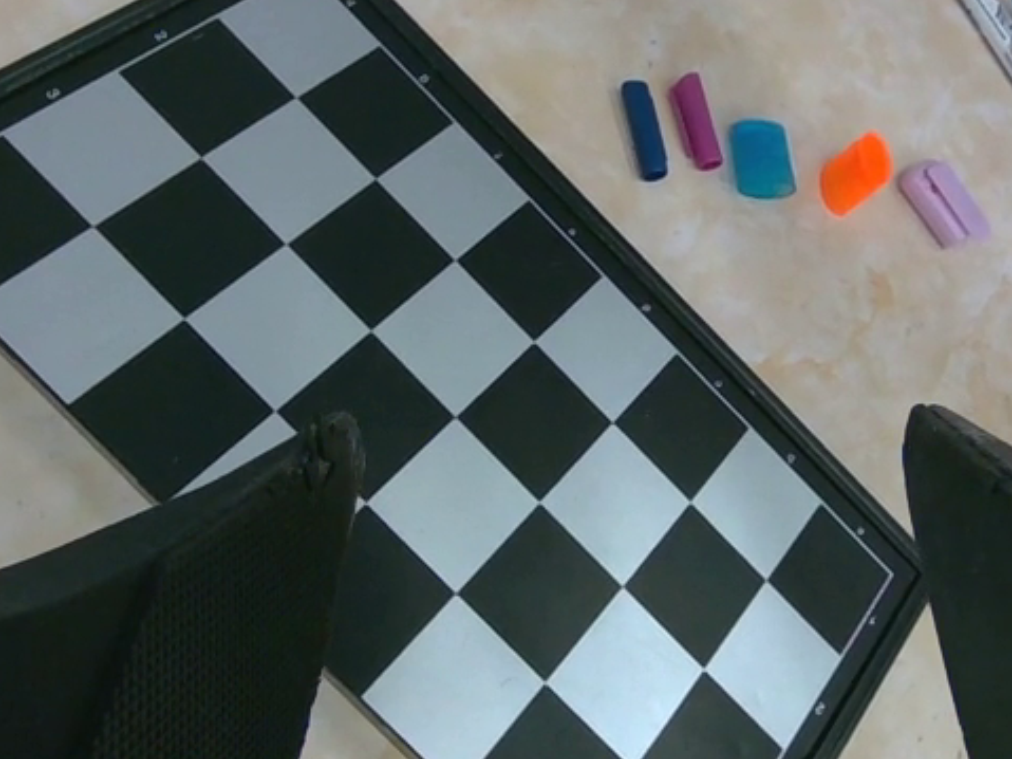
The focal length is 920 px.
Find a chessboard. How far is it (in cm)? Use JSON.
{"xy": [229, 206], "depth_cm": 26.5}
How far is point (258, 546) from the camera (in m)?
0.106
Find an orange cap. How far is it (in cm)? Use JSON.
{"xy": [856, 172], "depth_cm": 39.1}
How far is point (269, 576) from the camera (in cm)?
11.0
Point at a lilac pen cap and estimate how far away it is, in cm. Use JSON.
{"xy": [694, 119], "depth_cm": 38.4}
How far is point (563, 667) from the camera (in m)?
0.259
